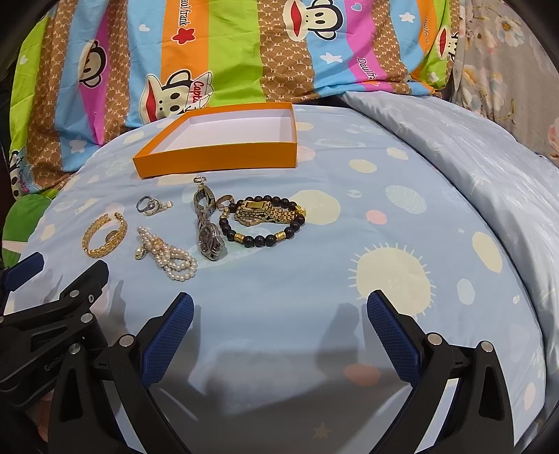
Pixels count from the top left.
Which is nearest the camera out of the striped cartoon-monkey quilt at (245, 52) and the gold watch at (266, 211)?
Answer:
The gold watch
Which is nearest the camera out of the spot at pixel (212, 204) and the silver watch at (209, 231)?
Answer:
The silver watch at (209, 231)
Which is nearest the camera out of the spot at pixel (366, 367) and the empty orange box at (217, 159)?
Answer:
The spot at pixel (366, 367)
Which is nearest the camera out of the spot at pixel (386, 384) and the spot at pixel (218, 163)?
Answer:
The spot at pixel (386, 384)
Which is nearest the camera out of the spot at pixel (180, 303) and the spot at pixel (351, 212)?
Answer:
The spot at pixel (180, 303)
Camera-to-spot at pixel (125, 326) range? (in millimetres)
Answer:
About 114 mm
